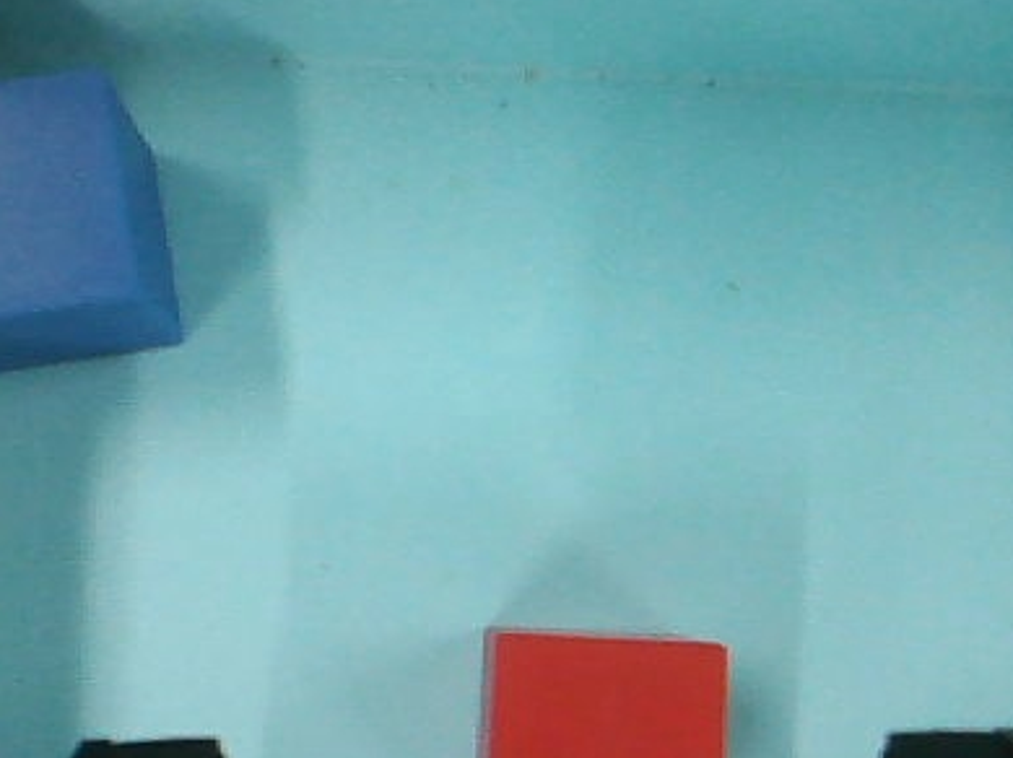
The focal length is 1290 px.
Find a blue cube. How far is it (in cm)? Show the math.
Position in the image: (22, 219)
Edges: (1, 81), (43, 364)
Span in the image = sqrt((43 - 1)^2 + (364 - 81)^2) = 286 px
Physical span ≈ 4.5 cm
Distance from the camera = focal length * physical span / span in the image = 1290 * 4.5 / 286 = 20.3 cm
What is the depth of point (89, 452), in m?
0.224
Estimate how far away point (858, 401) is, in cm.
24.1
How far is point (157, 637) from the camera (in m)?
0.222
